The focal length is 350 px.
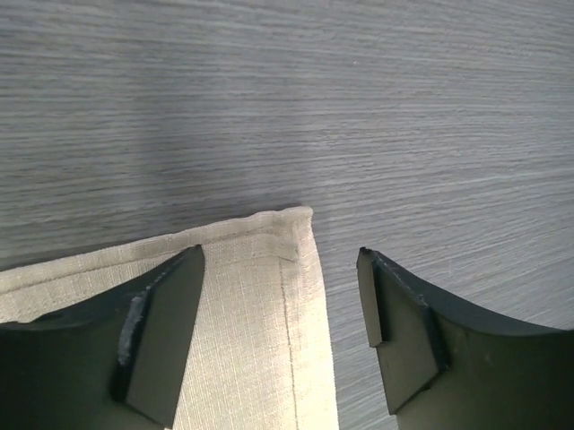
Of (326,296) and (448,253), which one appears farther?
(448,253)

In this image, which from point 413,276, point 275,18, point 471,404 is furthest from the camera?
point 275,18

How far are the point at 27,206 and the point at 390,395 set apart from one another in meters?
0.144

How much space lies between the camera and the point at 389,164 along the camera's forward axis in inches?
8.07

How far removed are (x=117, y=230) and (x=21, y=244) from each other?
0.033 m

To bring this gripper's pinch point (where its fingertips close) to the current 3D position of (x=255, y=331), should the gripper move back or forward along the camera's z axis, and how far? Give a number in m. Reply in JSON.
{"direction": "forward", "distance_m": 0.026}

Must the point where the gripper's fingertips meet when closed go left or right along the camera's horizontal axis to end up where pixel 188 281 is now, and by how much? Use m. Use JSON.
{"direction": "left", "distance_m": 0.033}

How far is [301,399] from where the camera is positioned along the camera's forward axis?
0.192 m

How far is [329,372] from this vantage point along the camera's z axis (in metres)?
0.199

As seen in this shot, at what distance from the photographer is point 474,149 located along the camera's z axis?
0.238 metres

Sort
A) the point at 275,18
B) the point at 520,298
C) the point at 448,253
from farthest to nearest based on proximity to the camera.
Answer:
the point at 520,298 → the point at 448,253 → the point at 275,18

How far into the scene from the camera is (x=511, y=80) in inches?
9.82

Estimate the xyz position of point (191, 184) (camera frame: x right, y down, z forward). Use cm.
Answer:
(-4.3, -1.3, 15.5)

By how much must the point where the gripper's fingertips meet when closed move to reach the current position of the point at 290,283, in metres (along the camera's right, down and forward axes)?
(0.004, 0.018, 0.032)

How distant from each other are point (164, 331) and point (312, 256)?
9.7 cm

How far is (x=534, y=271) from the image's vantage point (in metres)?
0.284

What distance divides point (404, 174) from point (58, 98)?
0.578 feet

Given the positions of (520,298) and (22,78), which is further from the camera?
(520,298)

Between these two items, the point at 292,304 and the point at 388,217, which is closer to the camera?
the point at 292,304

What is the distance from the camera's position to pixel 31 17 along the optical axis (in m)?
0.124

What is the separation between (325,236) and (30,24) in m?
0.152

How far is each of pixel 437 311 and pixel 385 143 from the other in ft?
0.454

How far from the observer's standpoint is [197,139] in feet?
0.506

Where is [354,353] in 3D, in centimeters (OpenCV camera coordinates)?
(3.9, 8.2, 20.7)

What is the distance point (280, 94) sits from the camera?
170mm

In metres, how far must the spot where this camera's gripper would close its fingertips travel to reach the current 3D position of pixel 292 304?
0.045

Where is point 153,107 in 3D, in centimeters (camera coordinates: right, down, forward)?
(-5.6, -4.4, 14.5)
